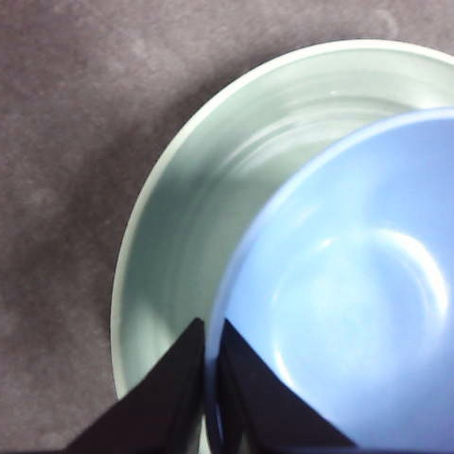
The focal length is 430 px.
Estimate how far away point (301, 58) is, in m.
0.153
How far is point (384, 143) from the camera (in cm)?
12.0
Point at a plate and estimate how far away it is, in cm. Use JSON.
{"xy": [204, 199], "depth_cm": 15.9}
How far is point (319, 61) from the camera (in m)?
0.156
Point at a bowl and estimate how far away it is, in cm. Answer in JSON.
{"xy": [375, 303], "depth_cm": 16.1}
